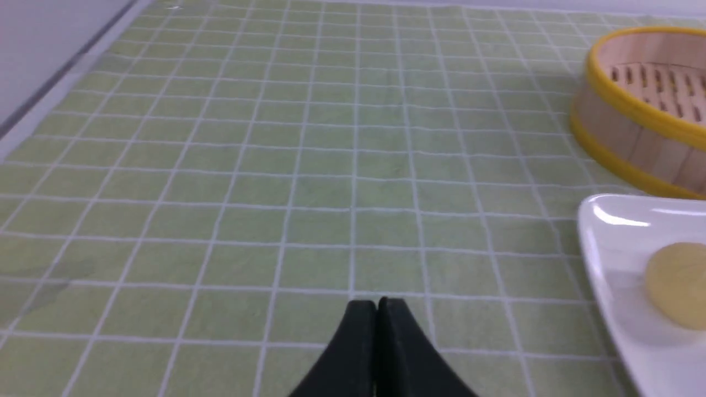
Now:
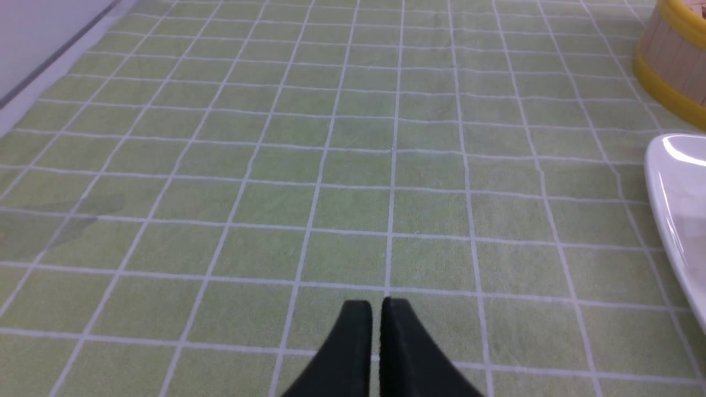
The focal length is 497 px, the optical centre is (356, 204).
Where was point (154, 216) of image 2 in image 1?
[125, 280]
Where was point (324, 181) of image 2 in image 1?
[288, 240]
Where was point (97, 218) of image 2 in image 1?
[69, 283]
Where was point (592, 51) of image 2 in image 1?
[531, 109]
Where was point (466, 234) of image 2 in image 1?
[422, 290]
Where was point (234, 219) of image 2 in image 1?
[202, 281]
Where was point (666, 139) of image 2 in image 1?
[595, 199]
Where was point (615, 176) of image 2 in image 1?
[554, 232]
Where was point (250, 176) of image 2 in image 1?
[217, 237]
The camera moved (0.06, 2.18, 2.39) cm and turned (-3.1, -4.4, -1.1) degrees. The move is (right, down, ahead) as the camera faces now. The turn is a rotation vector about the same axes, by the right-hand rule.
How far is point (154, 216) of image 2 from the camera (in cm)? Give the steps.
In image 1: (125, 280)
Lens distortion: small
With the camera's turn undone = (125, 280) rotated by (3.1, 4.4, 1.1) degrees = (170, 247)
Shift in y = 247 - 216 = 31 px
Pixels from centre = 247 - 204 = 43 px
Depth = (focal length * move down - pixels from centre * move ahead) / shift = (497 * 2.18 - 43 * 2.39) / 31 = (1083.46 - 102.77) / 31 = 980.69 / 31 = 31.6 cm
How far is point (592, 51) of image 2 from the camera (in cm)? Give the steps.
In image 1: (531, 109)
Lens distortion: small
With the camera's turn undone = (531, 109) rotated by (3.1, 4.4, 1.1) degrees = (580, 81)
Shift in y = 81 - 51 = 30 px
Pixels from centre = 81 - 204 = -123 px
Depth = (focal length * move down - pixels from centre * move ahead) / shift = (497 * 2.18 - (-123) * 2.39) / 30 = (1083.46 - (-293.97)) / 30 = 1377.43 / 30 = 45.9 cm
